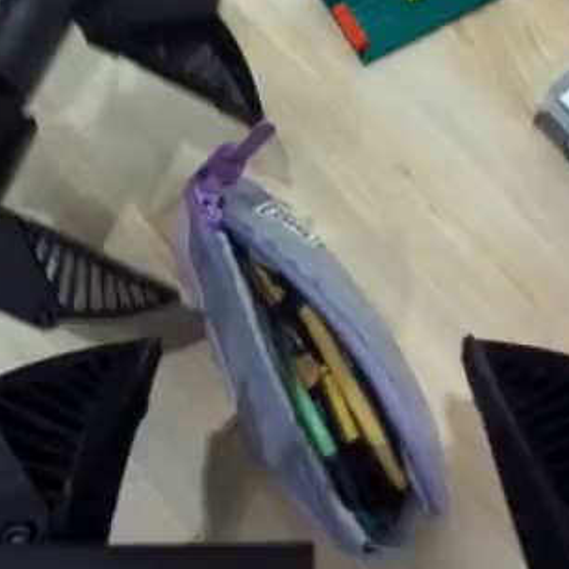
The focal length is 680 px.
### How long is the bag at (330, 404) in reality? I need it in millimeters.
205 mm

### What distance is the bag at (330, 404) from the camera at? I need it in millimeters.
363 mm

